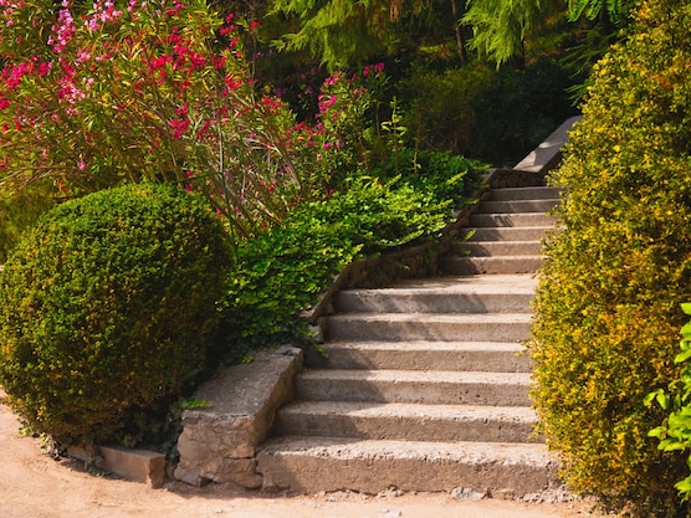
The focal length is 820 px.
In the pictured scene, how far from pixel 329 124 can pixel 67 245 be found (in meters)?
3.84

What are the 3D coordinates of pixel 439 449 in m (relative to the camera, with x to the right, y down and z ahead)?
(0.54, 1.09, 4.72)

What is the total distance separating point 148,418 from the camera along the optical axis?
5.21 m

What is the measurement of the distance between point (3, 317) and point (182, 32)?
132 inches

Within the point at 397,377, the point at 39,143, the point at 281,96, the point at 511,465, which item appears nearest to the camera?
the point at 511,465

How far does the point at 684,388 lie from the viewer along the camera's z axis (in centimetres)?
340

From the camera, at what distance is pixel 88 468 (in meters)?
5.16

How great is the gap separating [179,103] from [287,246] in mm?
1776

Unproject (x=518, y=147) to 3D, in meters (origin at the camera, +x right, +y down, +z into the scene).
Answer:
(2.54, -1.64, 12.01)

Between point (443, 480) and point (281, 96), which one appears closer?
point (443, 480)

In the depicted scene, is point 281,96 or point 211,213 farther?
point 281,96

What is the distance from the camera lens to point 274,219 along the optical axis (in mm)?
7406

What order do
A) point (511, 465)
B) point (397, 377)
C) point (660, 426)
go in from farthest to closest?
1. point (397, 377)
2. point (511, 465)
3. point (660, 426)

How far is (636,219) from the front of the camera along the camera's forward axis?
3.92 meters

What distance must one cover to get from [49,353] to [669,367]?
3.39 meters

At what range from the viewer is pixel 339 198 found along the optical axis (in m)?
7.49

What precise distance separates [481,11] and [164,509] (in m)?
5.05

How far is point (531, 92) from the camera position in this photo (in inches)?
477

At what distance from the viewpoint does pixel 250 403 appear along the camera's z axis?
16.2 ft

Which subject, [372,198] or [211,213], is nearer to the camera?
[211,213]

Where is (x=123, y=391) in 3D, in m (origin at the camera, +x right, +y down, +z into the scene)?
(-1.32, 0.79, 4.91)

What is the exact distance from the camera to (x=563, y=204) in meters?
4.78

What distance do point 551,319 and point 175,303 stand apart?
2.19m
